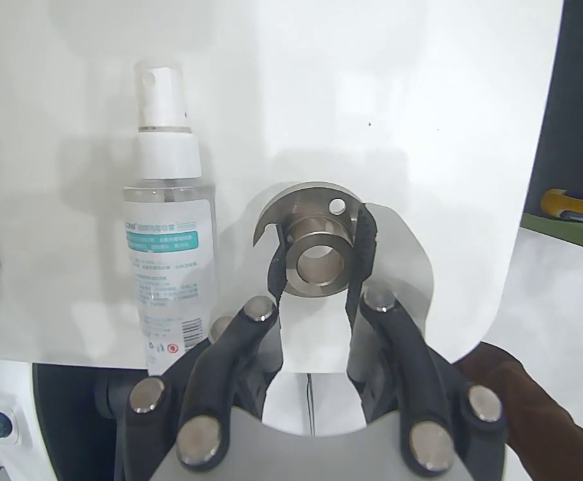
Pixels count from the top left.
**Depth order question: does the spot at (x=528, y=212) come after the metal bushing at (x=308, y=202) going away from the camera? Return JSON.**
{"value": true}

**What is the distance between the metal bushing at (x=308, y=202) and the spot at (x=451, y=160), measured point to point (centimetres)? No need to be exact. Return JSON.**
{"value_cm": 9}

**How far from the camera would you say the spot at (x=573, y=102) is (centimetres)? No need to be exact. Return JSON.**
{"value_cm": 62}

**For this image, is the spot at (x=76, y=175) less than 30 centimetres away from the camera? Return JSON.**
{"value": true}

**Distance from camera to the spot at (x=36, y=180): does it exceed 40 centimetres? Return JSON.**
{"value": false}

